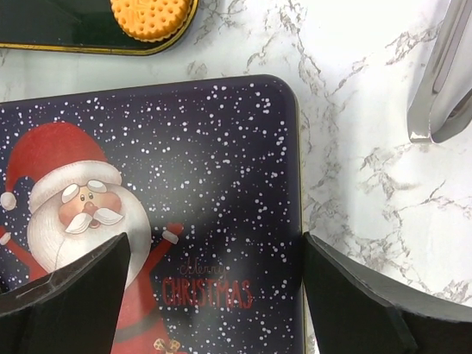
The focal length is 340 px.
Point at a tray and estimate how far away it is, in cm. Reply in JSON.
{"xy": [192, 161], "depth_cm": 14.3}
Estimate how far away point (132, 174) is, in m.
0.15
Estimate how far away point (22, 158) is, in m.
0.16
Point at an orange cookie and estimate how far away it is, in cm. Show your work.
Location: (150, 15)
Edge pixels: (115, 15), (187, 15)
Size in pixels = 187 − 115 = 72 px
Real size ≈ 4.3 cm
Depth = focal length × real size / size in pixels = 340 × 4.3 / 72 = 20.3 cm
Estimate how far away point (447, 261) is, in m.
0.18
